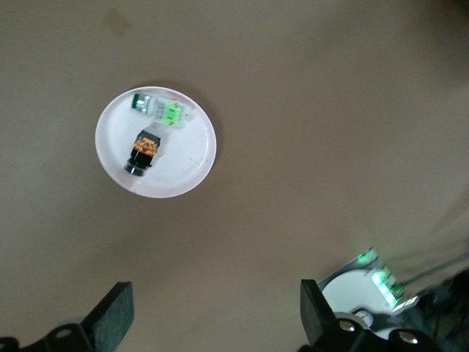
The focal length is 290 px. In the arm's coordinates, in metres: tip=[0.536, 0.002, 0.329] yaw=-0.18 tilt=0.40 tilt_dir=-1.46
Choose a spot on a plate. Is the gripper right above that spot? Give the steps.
Plate: pixel (195, 151)
Spot straight below the gripper: (204, 125)
Error right in the image ≈ -0.018 m
Error up in the image ≈ -0.044 m
Image right, in the arm's axes = (cos(yaw), sin(yaw)) = (cos(-0.18), sin(-0.18)) = (0.984, -0.179)
Image up, in the arm's axes = (-sin(yaw), cos(yaw)) = (0.179, 0.984)
Move = error right × image right + error up × image up = -0.018 × (0.984, -0.179) + (-0.044) × (0.179, 0.984) = (-0.026, -0.040) m
New position = tip + move = (0.536, 0.002) + (-0.026, -0.040) = (0.510, -0.038) m
Length of the move = √((-0.026)² + (-0.040)²) = 0.048 m
Lined up (within 0.02 m)? 0.048 ≥ 0.02, so no
